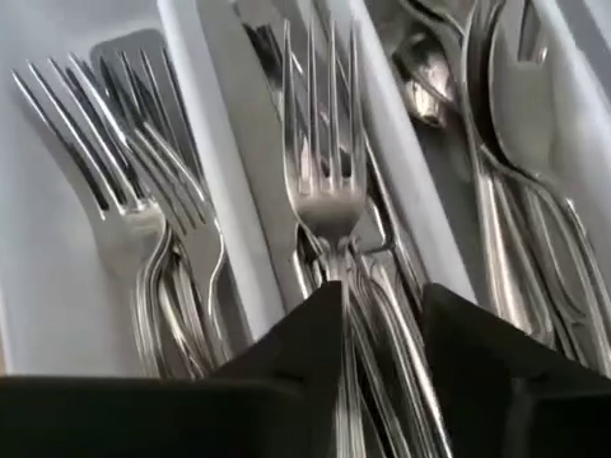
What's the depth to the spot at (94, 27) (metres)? ~0.169 m
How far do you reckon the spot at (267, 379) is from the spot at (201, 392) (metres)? ~0.025 m
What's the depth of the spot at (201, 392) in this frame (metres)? ~0.035 m
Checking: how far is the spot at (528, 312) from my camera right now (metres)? ~0.126 m
